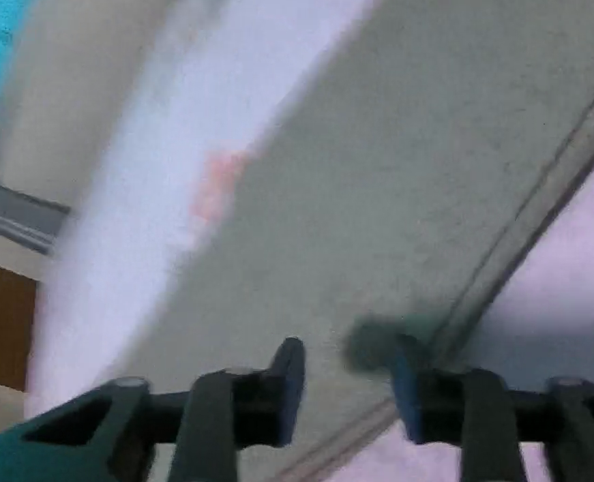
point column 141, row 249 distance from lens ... 556 mm
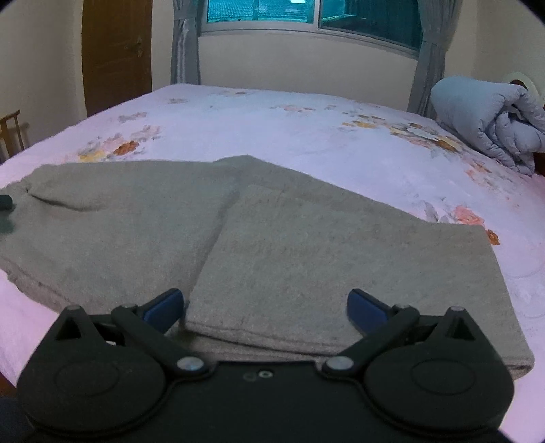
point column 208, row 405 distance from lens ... 44 mm
